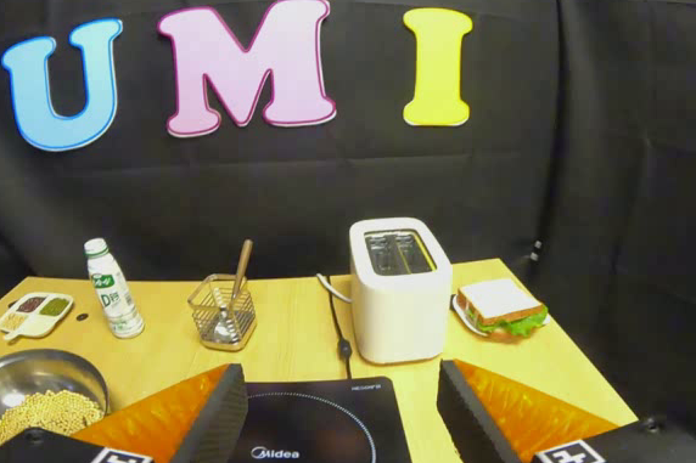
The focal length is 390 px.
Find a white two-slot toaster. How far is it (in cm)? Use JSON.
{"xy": [403, 276], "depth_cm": 48.7}
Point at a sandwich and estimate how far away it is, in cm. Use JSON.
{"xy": [500, 310], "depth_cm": 54.7}
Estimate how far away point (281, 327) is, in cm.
64.7
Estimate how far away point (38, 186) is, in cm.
76.2
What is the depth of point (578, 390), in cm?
39.2
